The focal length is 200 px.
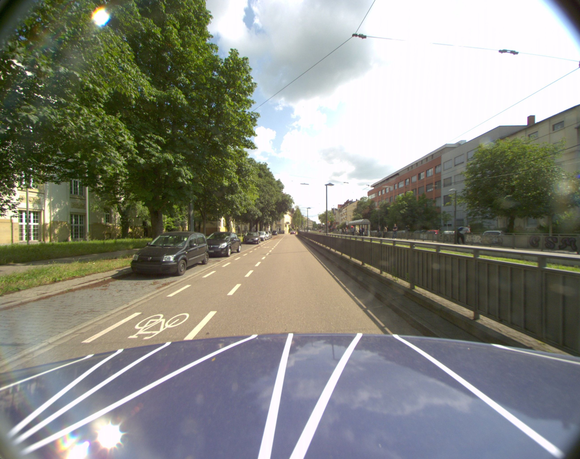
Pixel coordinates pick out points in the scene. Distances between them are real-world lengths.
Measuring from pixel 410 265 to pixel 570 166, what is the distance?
4484 centimetres

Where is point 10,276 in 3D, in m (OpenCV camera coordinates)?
(-9.63, 1.52, 7.00)

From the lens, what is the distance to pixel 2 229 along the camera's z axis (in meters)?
17.5

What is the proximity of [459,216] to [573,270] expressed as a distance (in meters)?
48.9

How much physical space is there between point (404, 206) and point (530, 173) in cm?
2786

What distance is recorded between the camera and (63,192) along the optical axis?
73.1 ft

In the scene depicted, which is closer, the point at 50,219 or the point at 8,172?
the point at 8,172

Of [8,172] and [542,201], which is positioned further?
[542,201]

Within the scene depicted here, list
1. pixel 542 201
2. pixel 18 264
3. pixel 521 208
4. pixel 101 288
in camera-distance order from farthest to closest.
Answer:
pixel 521 208 → pixel 542 201 → pixel 18 264 → pixel 101 288

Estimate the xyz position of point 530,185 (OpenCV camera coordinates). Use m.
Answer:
(21.41, -4.08, 18.19)

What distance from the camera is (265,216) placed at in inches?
1499

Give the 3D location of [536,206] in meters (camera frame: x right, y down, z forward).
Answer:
(22.50, -2.28, 18.70)

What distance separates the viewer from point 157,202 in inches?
464

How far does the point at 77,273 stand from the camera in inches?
283

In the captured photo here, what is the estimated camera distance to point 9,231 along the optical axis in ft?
59.0

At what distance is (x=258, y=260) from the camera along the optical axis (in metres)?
11.2

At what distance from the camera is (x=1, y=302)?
4620 millimetres

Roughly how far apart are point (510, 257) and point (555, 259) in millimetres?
1801

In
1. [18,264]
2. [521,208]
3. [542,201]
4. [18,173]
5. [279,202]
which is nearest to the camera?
[18,173]

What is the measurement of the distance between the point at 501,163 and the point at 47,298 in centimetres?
3586

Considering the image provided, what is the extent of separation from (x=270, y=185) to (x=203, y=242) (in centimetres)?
3026

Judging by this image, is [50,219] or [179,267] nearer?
[179,267]

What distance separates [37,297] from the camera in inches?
199
